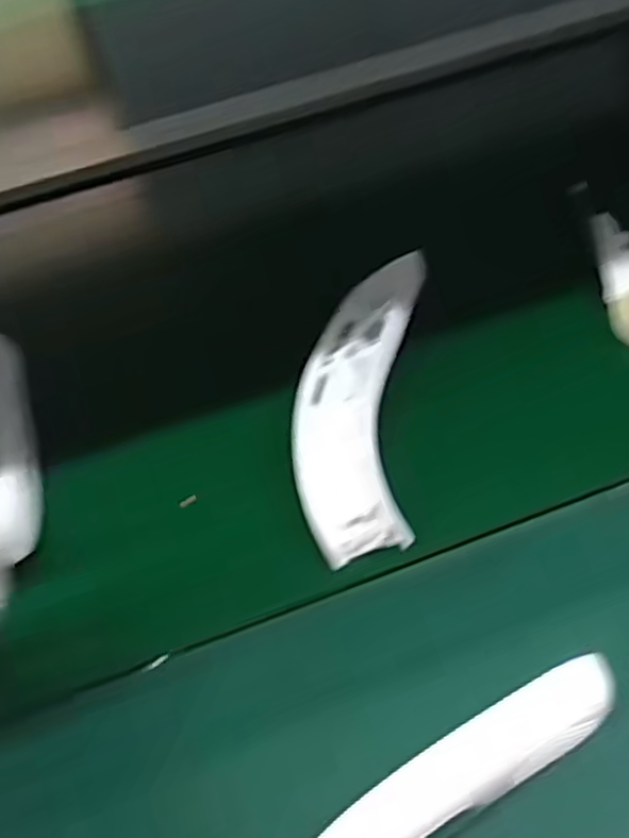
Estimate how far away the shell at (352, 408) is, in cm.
42.6
